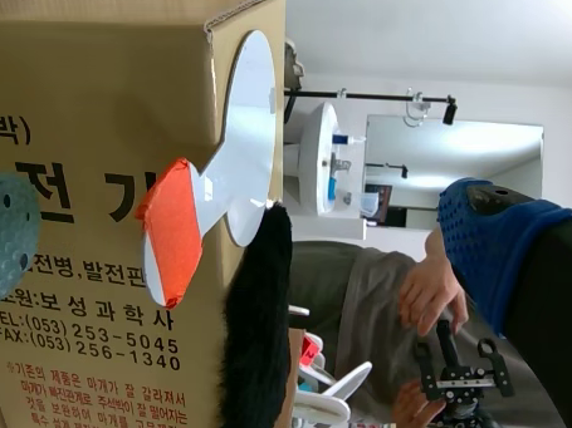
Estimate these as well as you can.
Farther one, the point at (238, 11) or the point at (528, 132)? point at (528, 132)
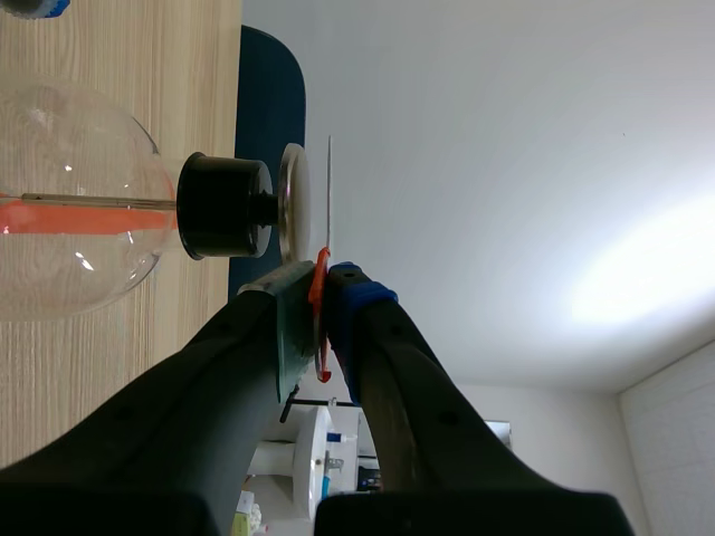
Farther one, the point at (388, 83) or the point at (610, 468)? point at (610, 468)
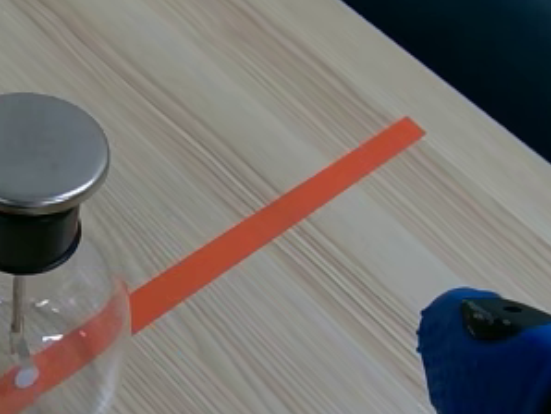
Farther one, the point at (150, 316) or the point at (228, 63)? point at (228, 63)
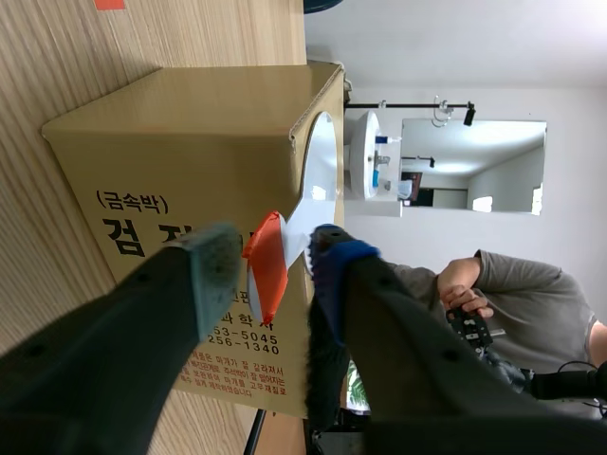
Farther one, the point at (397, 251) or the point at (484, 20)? point at (397, 251)
